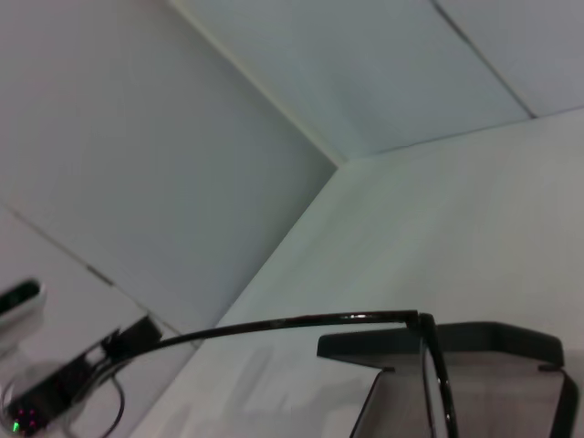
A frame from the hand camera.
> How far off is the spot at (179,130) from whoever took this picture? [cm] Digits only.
81.5
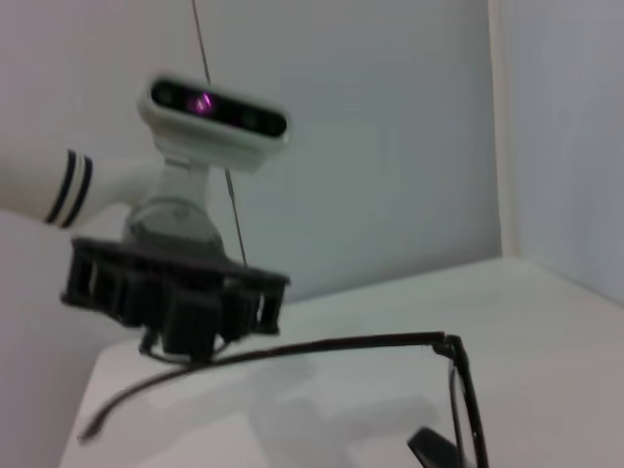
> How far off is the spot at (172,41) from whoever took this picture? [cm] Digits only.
68.0
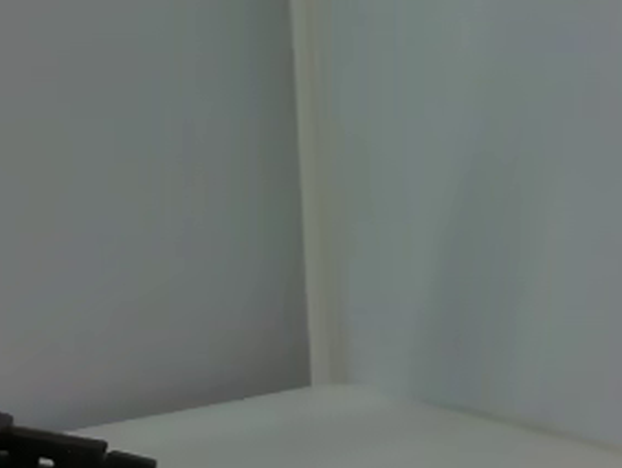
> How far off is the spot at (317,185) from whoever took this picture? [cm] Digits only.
98.5
